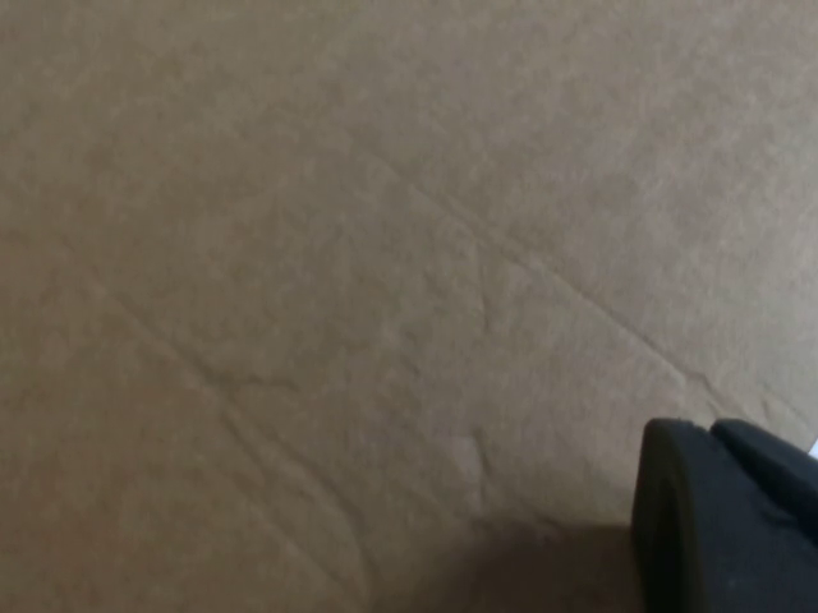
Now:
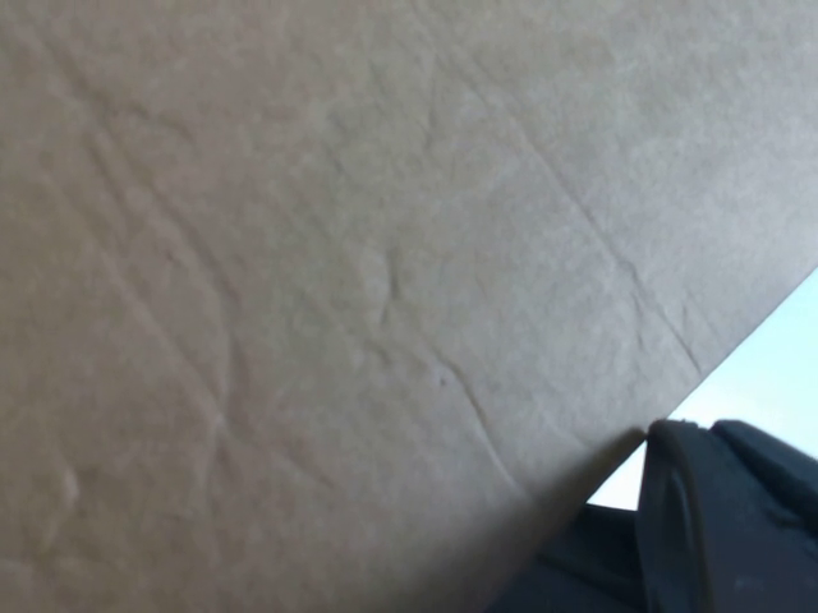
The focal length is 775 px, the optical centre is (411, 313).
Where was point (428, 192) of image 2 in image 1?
[496, 368]
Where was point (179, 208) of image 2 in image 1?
[300, 451]
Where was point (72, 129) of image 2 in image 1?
[210, 412]
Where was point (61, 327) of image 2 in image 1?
[235, 577]
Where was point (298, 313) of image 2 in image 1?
[410, 511]
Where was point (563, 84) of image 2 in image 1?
[596, 228]
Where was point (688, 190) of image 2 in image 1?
[741, 285]
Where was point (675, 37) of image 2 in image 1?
[695, 142]
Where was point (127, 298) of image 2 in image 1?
[276, 538]
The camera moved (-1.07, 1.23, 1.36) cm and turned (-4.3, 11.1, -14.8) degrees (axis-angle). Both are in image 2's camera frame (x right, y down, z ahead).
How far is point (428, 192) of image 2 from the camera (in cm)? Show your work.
Match in image 1: (496, 368)
Lens distortion: small
Corrected for the turn = (496, 368) rotated by (4.3, -11.1, 14.8) degrees = (338, 311)
Disparity in y = 311 - 192 = 119 px
Pixels from centre = 311 - 313 = -2 px
Depth = (focal length × move down - pixels from centre × move ahead) / disparity = (775 × 1.23 - (-2) × 1.36) / 119 = (953.25 - (-2.72)) / 119 = 955.97 / 119 = 8.0 cm
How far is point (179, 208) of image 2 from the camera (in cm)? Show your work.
Match in image 1: (300, 451)
Lens distortion: small
Corrected for the turn = (300, 451) rotated by (4.3, -11.1, 14.8) degrees = (118, 344)
Disparity in y = 344 - 208 = 136 px
Pixels from centre = 344 - 313 = 31 px
Depth = (focal length × move down - pixels from centre × move ahead) / disparity = (775 × 1.23 - 31 × 1.36) / 136 = (953.25 - 42.16) / 136 = 911.09 / 136 = 6.7 cm
